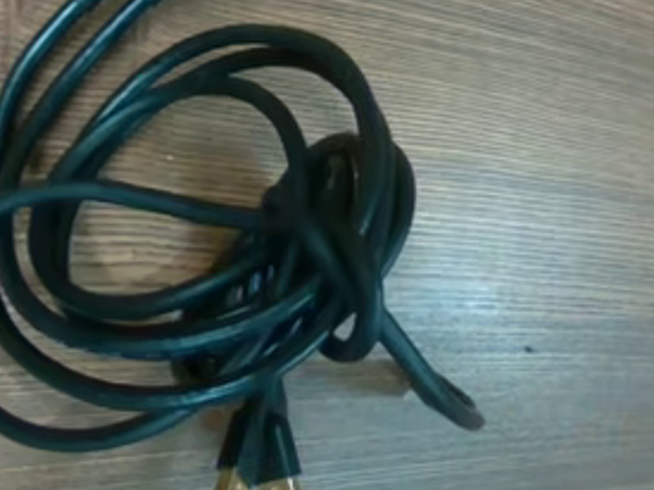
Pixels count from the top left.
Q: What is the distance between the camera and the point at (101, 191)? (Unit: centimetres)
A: 18.4 cm, roughly.
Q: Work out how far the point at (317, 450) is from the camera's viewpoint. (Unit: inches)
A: Close to 10.9 in.
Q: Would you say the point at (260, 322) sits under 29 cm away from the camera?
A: yes
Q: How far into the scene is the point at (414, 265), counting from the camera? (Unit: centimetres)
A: It's roughly 29.2 cm from the lens.
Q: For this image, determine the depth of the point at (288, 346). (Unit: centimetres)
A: The depth is 17.3 cm.
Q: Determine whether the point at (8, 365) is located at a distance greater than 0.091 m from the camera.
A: yes
